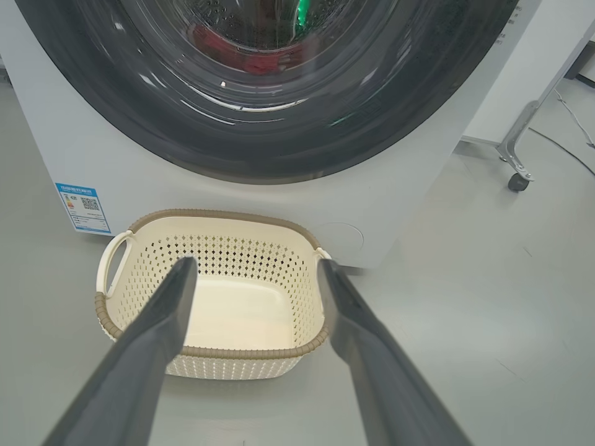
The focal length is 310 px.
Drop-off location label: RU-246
<question>Going by depth from the camera, is the red clothes at (250, 59) the nearer one relative to the cream basket at (212, 217)? (yes/no)</question>
<answer>Yes.</answer>
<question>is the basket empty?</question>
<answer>Yes, it's empty.</answer>
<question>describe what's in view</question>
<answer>A gripper is over a cream laundry basket with a brown rim, on a grey floor in front of a white front-loading machine with a dark round door.</answer>
<question>For the spot at pixel (95, 255) and the wheeled stand leg at (516, 167), which is farther from the camera?</question>
<answer>Of the spot at pixel (95, 255) and the wheeled stand leg at (516, 167), the one farther from the camera is the wheeled stand leg at (516, 167).</answer>
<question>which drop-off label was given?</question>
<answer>RU-246</answer>
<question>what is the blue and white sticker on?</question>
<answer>It's on the lower left of the white machine's front.</answer>
